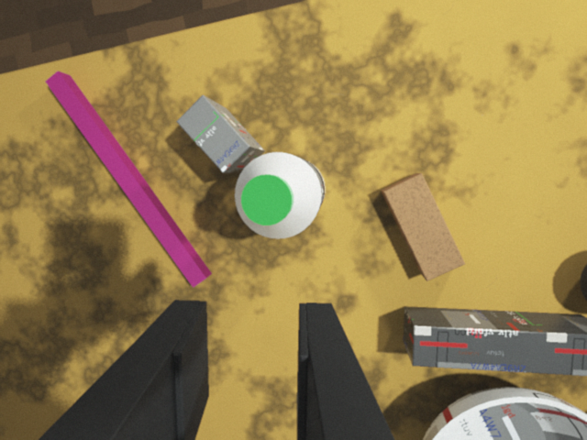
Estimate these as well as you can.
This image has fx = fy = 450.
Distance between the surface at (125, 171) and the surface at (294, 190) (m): 0.20
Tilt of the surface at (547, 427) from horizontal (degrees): 46
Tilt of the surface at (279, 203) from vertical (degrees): 90
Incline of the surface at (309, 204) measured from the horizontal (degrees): 62
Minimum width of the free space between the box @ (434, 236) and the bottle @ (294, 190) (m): 0.05
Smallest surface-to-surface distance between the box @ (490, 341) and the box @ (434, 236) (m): 0.03
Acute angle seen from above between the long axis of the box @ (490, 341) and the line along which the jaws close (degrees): 0
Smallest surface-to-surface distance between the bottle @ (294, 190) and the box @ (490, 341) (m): 0.12
